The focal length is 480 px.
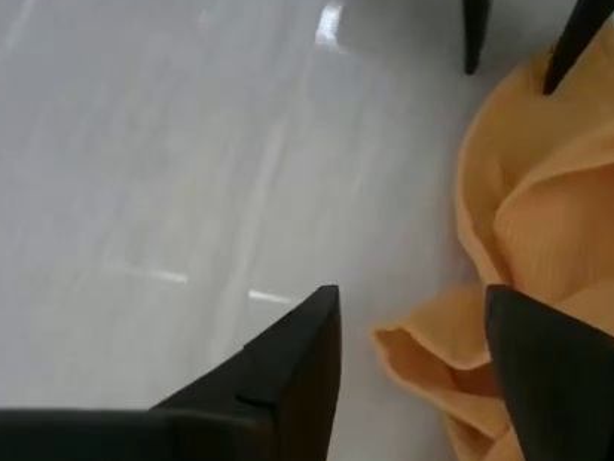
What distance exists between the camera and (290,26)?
25.1 centimetres

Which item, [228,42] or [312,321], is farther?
[228,42]

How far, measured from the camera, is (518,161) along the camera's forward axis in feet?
0.718

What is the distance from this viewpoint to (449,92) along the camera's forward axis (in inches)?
9.47

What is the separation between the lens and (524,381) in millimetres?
81

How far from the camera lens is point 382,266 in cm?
22.7

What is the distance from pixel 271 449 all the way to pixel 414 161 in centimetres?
19.5

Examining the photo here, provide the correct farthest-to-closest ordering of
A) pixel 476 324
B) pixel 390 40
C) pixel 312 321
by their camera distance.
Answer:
pixel 390 40
pixel 476 324
pixel 312 321

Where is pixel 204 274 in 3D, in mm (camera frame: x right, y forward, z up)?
(-46, 231, -20)

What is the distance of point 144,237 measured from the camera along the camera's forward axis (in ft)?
0.772

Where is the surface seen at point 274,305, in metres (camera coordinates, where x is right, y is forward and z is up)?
(-0.014, 0.226, -0.035)

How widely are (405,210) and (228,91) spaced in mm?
106

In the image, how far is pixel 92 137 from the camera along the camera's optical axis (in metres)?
0.246

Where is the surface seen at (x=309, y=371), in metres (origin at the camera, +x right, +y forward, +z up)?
(0.001, 0.076, -0.022)

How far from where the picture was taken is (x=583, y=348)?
68mm

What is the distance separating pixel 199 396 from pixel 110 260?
0.187 m

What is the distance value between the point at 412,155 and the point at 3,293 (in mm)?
200

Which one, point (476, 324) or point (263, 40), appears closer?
point (476, 324)

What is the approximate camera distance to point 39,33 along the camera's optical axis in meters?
0.258

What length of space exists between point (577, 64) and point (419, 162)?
9.4 centimetres

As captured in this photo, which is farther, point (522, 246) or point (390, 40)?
point (390, 40)

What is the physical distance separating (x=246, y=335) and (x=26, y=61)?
0.175m

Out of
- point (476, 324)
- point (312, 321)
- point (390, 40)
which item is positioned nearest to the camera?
point (312, 321)
